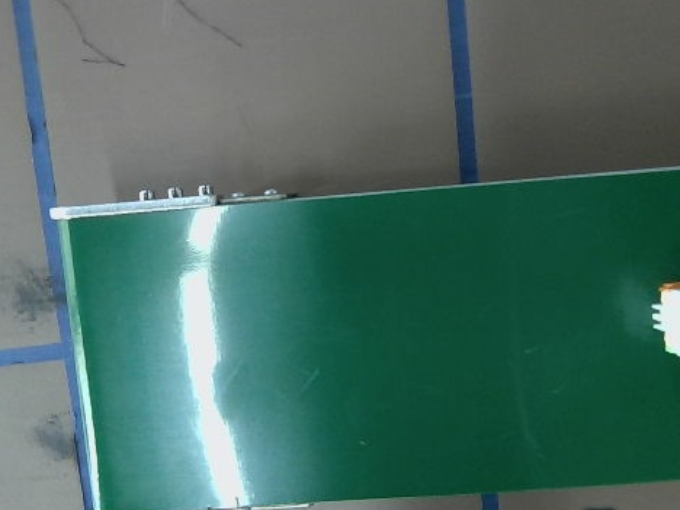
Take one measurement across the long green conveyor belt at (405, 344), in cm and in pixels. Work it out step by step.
True span ≈ 27.7 cm
Edge pixels: (80, 370), (652, 326)
Span in pixels = √((652 - 80)² + (370 - 326)²) = 574 px
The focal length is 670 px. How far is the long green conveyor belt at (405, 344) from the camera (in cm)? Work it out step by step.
Distance = focal length × true span / span in pixels = 670 × 27.7 / 574 = 32.3 cm
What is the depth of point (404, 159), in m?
0.380
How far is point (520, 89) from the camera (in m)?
0.374
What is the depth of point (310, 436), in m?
0.330
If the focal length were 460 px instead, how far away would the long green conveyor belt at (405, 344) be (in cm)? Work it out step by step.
Distance = focal length × true span / span in pixels = 460 × 27.7 / 574 = 22.2 cm
